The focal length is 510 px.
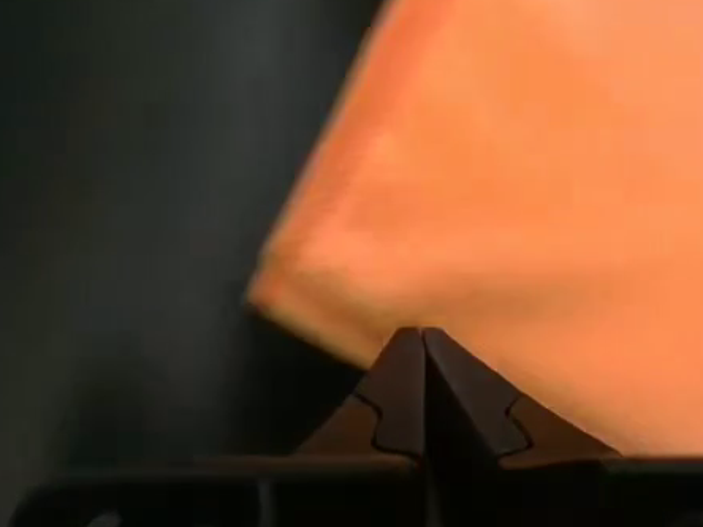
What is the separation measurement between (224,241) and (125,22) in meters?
0.058

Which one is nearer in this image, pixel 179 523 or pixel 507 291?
pixel 179 523

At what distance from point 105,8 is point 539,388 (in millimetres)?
141

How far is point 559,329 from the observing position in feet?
0.415

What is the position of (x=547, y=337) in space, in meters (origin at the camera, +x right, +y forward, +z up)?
(0.049, 0.126, -0.019)

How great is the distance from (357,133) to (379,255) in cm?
3.1

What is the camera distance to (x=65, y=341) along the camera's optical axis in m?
0.115

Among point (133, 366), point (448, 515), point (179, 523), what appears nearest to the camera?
point (179, 523)

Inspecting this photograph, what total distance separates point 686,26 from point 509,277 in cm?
8.8

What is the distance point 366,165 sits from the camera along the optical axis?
125mm

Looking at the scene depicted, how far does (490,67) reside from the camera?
0.128m

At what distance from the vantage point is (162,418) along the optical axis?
0.115m

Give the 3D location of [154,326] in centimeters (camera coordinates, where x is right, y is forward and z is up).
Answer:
(-4.4, 11.7, -1.4)

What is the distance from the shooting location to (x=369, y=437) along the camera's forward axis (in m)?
0.062

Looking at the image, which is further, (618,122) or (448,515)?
(618,122)

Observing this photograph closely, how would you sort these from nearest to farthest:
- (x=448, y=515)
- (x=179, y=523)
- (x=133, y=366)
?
(x=179, y=523) → (x=448, y=515) → (x=133, y=366)

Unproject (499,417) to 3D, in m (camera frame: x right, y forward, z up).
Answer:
(0.020, 0.067, -0.020)

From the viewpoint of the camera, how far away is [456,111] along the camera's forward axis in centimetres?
12.8

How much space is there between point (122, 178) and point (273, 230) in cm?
3.6

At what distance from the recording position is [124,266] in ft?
0.388

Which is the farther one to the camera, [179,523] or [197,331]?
[197,331]

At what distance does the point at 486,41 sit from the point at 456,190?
3.9 centimetres

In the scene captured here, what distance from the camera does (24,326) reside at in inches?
4.49
